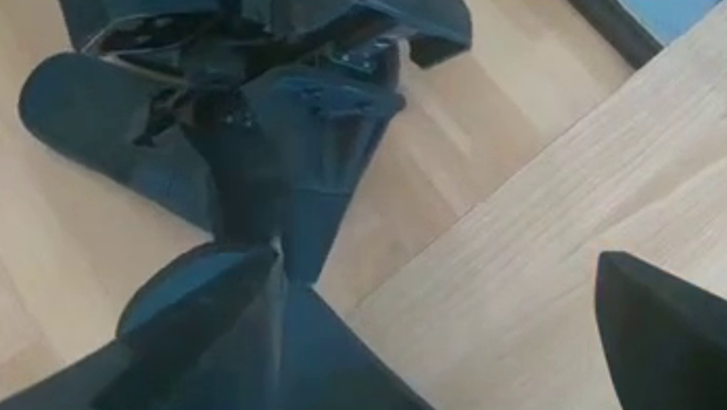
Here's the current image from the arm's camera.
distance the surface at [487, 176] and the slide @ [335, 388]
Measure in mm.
Approximately 268 millimeters.

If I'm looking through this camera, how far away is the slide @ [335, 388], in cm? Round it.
28 centimeters or so.

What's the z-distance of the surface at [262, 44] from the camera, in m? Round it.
Roughly 0.26 meters.

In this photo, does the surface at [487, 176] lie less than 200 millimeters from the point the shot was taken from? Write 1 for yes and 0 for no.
0

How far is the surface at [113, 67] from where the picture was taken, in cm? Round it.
51 centimeters.

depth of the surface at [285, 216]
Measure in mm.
The depth is 262 millimeters.

